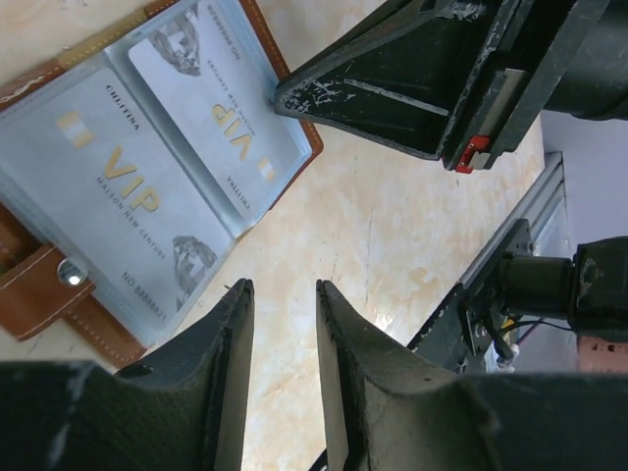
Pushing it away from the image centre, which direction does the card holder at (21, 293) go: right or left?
left
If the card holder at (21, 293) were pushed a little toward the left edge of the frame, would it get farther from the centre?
yes
